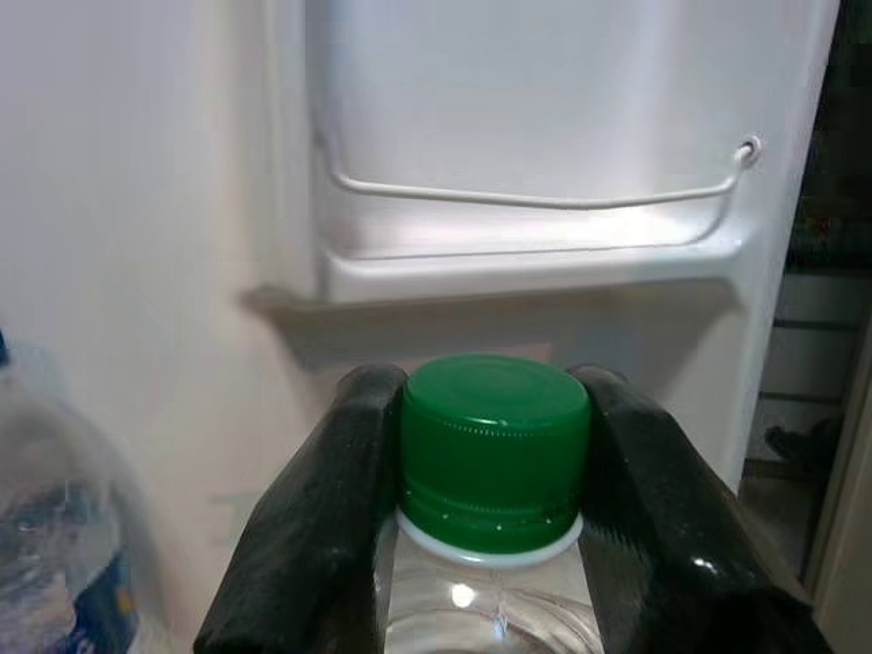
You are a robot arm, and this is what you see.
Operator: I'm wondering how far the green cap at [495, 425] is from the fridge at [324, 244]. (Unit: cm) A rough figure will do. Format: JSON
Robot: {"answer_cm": 14}
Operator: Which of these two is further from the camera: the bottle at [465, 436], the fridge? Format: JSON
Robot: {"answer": "fridge"}
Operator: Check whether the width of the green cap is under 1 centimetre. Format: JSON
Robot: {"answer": false}
